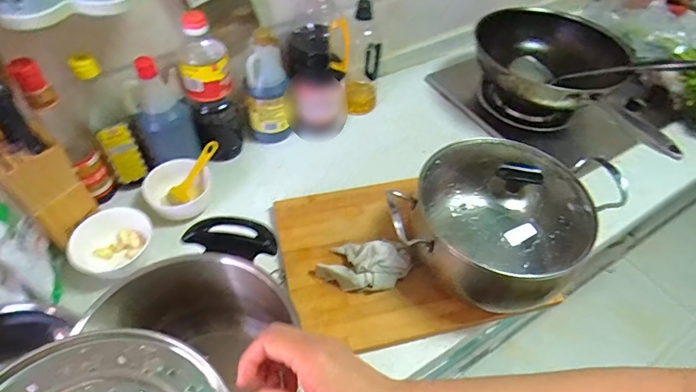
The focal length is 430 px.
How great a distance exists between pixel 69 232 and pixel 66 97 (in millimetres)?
200

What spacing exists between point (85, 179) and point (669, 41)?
3.703 feet

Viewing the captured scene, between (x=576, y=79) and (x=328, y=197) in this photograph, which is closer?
(x=328, y=197)

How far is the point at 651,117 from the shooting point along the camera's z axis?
0.87m

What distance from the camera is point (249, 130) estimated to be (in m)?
0.81

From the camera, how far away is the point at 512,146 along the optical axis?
0.65 metres

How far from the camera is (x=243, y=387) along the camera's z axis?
336 millimetres

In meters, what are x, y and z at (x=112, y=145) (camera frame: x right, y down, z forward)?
(-0.363, -0.079, 0.669)

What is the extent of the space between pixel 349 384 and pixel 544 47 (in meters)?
0.85

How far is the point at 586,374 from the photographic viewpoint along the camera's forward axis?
12.52 inches

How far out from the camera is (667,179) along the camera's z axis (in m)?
0.88

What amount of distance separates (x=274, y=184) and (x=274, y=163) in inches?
1.60

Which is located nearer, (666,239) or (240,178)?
(240,178)

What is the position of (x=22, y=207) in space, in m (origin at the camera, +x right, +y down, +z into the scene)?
(-0.437, 0.016, 0.582)

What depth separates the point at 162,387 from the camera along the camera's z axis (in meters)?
0.33

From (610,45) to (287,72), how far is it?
0.64 metres

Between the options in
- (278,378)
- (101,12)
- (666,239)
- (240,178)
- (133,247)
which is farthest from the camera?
(666,239)

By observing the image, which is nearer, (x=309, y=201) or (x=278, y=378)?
(x=278, y=378)

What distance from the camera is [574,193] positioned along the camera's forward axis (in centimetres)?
63.0

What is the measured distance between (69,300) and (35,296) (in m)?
0.05

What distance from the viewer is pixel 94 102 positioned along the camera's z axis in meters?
0.64

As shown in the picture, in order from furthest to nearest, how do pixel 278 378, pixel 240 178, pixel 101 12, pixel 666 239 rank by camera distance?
1. pixel 666 239
2. pixel 240 178
3. pixel 101 12
4. pixel 278 378

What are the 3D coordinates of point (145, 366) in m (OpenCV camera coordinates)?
(-0.159, 0.134, 0.341)
